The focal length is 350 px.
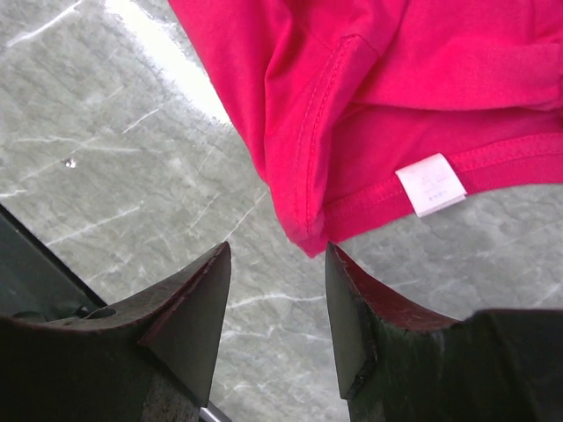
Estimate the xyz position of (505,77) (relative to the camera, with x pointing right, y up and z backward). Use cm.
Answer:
(9.7, 5.9, -15.3)

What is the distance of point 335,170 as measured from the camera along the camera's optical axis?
0.202m

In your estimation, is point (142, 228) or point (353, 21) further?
point (142, 228)

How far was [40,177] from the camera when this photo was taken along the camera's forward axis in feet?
0.814

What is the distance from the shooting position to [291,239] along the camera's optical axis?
0.617 feet

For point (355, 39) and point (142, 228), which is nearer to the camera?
point (355, 39)

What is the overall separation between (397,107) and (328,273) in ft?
0.333

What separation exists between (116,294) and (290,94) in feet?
0.665

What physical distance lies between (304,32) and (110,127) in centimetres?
14.0

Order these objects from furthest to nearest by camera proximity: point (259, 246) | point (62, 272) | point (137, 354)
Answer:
point (62, 272)
point (259, 246)
point (137, 354)

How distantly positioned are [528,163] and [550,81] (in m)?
0.048

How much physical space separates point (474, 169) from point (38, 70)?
27.5 cm

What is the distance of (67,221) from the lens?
0.255 metres

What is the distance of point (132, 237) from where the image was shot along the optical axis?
248 millimetres

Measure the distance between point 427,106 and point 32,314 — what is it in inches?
13.08

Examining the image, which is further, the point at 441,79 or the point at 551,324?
the point at 441,79

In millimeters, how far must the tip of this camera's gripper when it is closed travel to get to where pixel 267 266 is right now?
87

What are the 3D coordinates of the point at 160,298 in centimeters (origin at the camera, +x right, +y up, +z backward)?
(-3.3, -2.3, -8.8)

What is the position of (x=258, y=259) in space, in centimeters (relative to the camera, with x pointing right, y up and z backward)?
(-2.0, -3.4, -23.3)

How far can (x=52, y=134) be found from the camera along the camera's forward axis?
23.6 cm

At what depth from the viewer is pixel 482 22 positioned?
15.8 centimetres

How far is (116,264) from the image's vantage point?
0.258m

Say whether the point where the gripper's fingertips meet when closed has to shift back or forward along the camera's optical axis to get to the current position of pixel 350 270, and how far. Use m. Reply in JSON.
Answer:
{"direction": "back", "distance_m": 0.039}

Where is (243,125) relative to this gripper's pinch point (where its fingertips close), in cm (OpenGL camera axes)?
(-1.9, 6.5, -4.1)

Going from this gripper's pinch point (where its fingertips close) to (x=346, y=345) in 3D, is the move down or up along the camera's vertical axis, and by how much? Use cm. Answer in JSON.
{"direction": "down", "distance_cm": 1.9}

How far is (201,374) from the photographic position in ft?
0.337

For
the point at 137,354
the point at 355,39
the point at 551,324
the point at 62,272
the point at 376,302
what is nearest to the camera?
the point at 551,324
